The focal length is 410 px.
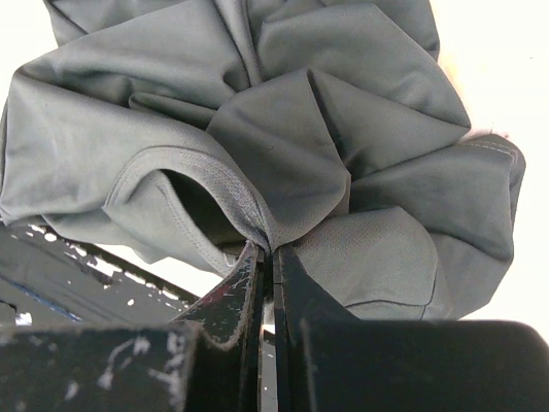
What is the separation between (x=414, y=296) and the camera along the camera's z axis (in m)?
0.21

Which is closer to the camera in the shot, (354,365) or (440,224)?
(354,365)

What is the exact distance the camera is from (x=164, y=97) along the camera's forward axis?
22.3 centimetres

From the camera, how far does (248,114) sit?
0.643ft

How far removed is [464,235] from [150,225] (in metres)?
0.17

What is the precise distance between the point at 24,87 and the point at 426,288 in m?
0.24

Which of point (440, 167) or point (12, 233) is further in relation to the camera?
point (12, 233)

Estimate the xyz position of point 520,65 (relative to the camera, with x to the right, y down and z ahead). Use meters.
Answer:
(0.138, -0.079, 0.218)

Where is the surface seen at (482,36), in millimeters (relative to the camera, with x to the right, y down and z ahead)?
(118, -96, 222)

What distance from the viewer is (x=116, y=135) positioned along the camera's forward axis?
0.20m

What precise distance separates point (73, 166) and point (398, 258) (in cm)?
17.9

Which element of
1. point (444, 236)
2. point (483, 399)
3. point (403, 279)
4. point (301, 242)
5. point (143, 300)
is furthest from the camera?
point (143, 300)

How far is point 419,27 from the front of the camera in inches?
8.83

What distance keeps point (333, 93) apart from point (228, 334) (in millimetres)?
165

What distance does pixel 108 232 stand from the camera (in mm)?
264

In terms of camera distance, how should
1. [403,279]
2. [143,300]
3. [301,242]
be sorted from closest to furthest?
[301,242] → [403,279] → [143,300]

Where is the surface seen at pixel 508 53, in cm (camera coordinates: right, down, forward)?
(13.1, -8.6, 21.9)

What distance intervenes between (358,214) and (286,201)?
1.61 inches

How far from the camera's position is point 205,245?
187mm

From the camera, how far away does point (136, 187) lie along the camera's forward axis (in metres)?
0.20

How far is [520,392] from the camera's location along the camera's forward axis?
0.101 feet

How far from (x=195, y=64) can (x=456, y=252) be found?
17.7 centimetres
